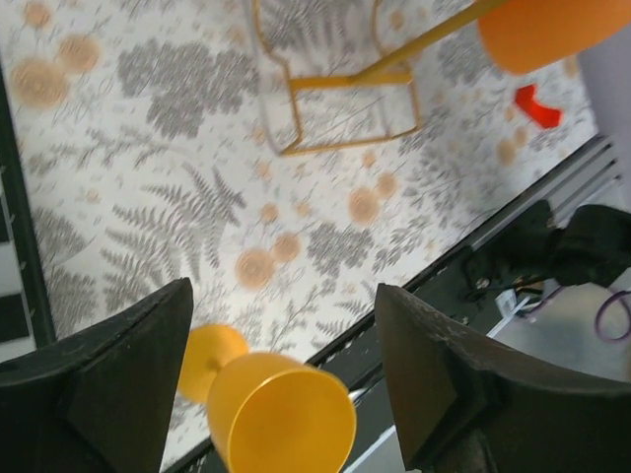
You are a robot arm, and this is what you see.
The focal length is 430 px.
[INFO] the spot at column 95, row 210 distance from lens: 34 centimeters
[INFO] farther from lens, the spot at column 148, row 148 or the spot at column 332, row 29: The spot at column 332, row 29
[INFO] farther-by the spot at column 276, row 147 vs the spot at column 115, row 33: 8 centimeters
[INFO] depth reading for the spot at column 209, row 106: 39 centimeters
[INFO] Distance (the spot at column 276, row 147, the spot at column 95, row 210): 18 centimeters
